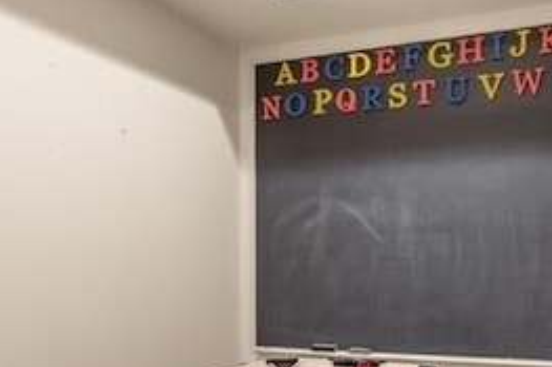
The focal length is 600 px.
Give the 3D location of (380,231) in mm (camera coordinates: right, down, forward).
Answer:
(585, 271, 3243)

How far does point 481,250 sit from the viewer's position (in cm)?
295

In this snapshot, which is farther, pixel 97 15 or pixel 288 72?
pixel 288 72

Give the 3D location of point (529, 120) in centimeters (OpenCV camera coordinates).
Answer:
(128, -31, 294)

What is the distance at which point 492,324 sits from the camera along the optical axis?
2889mm

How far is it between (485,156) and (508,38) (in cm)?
61

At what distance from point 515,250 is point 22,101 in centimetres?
227

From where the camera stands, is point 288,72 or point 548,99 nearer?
point 548,99

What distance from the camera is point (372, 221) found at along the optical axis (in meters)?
3.27

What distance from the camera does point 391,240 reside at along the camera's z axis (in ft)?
10.5

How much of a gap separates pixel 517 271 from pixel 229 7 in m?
1.98

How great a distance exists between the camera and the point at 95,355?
2.64 m

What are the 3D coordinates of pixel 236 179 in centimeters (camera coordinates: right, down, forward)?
(-22, -1, 369)

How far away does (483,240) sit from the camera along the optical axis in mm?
2957

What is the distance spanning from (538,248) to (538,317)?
35 centimetres

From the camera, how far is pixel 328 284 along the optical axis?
337cm

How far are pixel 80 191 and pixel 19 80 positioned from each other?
48 centimetres

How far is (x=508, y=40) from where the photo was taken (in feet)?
10.0

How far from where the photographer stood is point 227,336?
3485 millimetres

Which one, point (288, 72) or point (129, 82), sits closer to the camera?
point (129, 82)

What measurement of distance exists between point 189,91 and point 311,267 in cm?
116
